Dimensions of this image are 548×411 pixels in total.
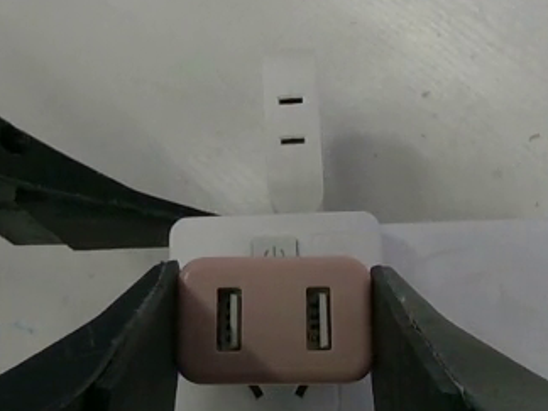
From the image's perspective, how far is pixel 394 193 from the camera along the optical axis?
26.1 cm

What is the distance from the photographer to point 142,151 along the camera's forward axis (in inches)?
12.58

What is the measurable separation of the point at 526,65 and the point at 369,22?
6.5cm

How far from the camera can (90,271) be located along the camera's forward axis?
0.33 m

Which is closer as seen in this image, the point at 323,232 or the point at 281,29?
the point at 323,232

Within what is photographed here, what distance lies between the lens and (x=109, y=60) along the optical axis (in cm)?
33.3

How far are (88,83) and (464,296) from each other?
225 millimetres

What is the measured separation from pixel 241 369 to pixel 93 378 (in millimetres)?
49

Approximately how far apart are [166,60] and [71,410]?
0.861 feet

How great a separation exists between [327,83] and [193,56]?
70mm

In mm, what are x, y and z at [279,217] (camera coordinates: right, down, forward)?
(2, 3, 183)

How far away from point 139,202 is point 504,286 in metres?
0.11

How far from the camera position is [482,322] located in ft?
0.63

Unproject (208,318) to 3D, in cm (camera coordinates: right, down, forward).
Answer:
(-1.3, 2.2, 13.2)

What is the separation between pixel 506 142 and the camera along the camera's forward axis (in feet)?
0.80

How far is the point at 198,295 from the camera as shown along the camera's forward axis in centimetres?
13.3

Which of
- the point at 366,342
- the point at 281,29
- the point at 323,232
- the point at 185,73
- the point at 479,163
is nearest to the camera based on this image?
the point at 366,342

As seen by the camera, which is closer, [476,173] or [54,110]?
[476,173]

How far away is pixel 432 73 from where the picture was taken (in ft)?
0.84

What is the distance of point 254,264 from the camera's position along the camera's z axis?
0.444ft

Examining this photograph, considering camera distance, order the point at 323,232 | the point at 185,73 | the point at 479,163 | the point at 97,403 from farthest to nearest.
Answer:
1. the point at 185,73
2. the point at 479,163
3. the point at 323,232
4. the point at 97,403

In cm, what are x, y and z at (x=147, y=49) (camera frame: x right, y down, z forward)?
(-6.1, -7.5, 32.2)
